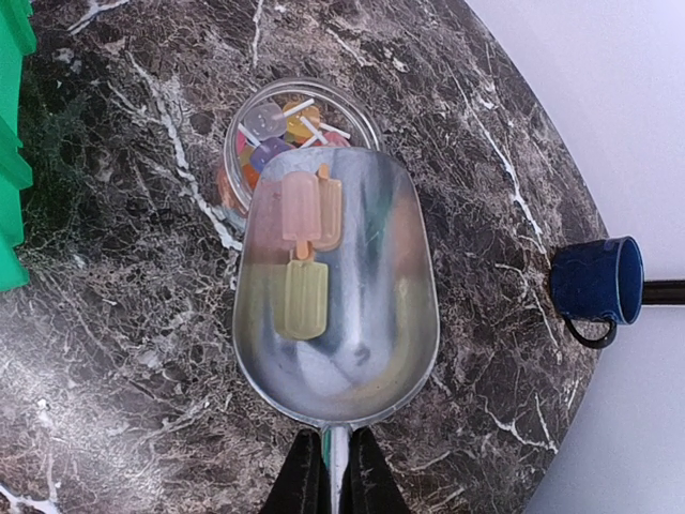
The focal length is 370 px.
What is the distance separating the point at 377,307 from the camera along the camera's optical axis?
0.318ft

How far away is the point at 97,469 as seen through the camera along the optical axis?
0.164m

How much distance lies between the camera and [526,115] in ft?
1.160

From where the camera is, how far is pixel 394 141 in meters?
0.268

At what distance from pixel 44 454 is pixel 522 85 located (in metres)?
0.550

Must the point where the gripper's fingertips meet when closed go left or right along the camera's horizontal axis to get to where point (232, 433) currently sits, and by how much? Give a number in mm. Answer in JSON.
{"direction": "left", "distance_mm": 62}

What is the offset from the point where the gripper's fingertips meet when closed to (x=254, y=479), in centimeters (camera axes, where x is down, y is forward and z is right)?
(9.2, 11.2, -5.1)

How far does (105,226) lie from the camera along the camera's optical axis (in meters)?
0.181

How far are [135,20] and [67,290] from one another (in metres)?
0.182

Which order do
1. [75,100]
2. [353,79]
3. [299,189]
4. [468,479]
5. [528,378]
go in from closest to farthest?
[299,189] < [75,100] < [353,79] < [468,479] < [528,378]

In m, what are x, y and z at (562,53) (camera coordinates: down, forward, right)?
(-0.239, 0.325, 0.269)

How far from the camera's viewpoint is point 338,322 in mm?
93

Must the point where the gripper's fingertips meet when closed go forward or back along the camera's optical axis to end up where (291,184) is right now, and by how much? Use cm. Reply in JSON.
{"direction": "forward", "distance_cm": 2.0}

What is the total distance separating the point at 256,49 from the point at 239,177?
0.406 ft

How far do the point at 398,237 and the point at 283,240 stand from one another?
1.35 inches

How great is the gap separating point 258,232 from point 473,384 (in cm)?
25.9

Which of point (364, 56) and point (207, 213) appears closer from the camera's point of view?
point (207, 213)

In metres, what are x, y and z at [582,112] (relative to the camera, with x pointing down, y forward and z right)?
(-0.182, 0.363, 0.315)

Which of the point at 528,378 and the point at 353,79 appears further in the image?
the point at 528,378

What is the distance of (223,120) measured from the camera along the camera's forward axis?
21.4 cm

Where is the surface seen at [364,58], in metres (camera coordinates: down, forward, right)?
(-0.159, 0.263, 0.025)

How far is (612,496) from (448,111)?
1.629 ft

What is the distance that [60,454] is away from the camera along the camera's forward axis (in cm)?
15.5

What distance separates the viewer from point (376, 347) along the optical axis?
0.303 ft

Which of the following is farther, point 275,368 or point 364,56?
point 364,56

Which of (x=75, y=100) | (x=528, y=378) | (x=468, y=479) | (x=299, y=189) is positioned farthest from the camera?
(x=528, y=378)

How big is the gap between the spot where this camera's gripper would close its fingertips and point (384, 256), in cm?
5.5
